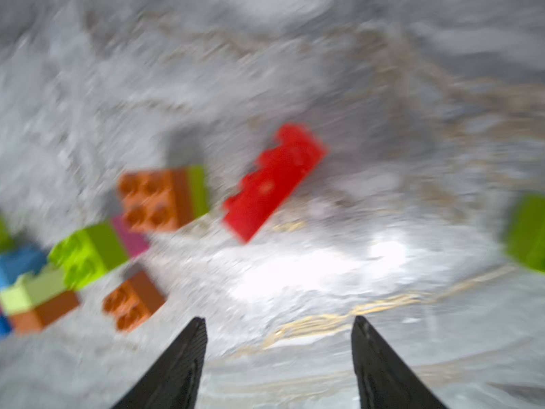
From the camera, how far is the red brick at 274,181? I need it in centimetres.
Around 11.4 centimetres.
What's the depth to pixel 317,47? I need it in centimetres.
That's 12.4 centimetres.
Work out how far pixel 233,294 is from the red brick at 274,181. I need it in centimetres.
It's about 10.0 centimetres.
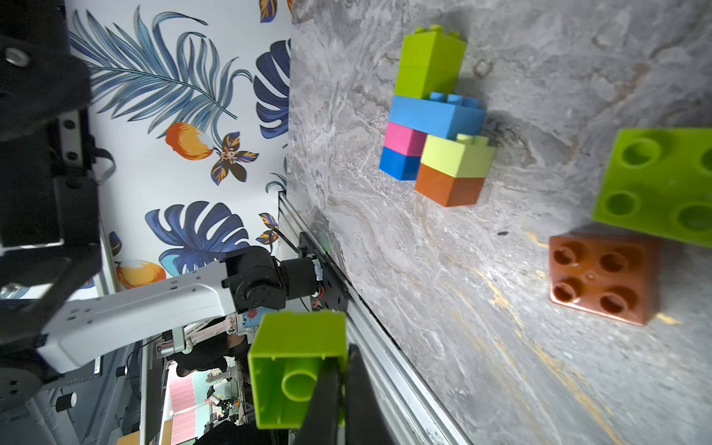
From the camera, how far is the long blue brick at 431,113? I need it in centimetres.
Around 16.8 centimetres.
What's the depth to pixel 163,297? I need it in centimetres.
That's 31.1 centimetres.
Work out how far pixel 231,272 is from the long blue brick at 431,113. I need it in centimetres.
It's about 32.0 centimetres.
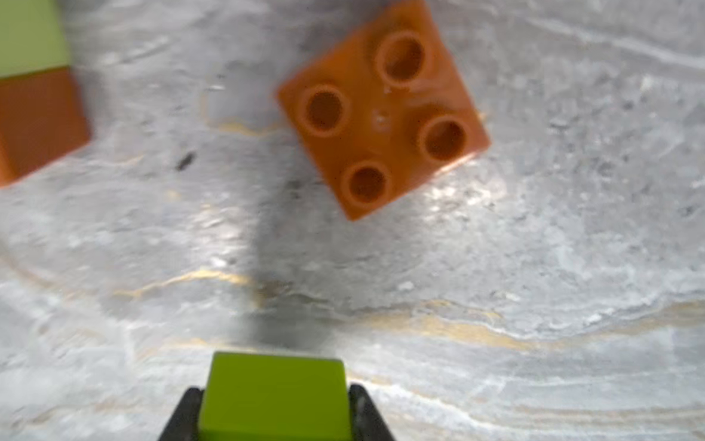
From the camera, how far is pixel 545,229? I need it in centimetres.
Around 11.1 centimetres.
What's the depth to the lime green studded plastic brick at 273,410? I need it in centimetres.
That's 8.5 centimetres.
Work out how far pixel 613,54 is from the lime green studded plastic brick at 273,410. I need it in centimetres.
It's about 10.1 centimetres.
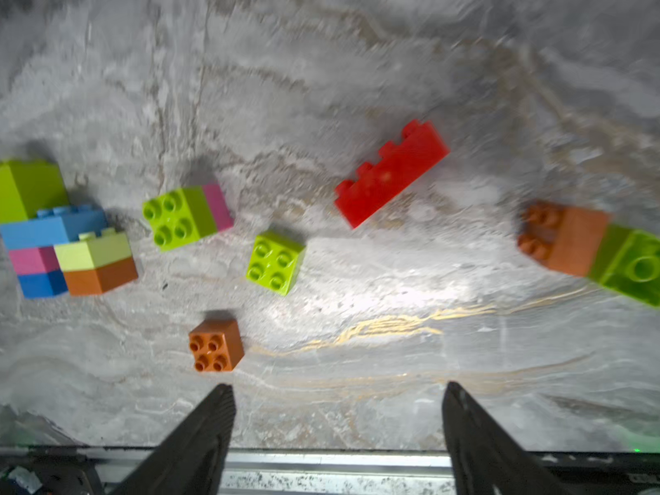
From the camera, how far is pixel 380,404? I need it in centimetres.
Around 22.0 centimetres.
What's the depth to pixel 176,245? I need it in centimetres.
That's 18.1 centimetres.
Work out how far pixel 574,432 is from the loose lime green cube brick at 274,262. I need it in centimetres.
It's about 23.8 centimetres.
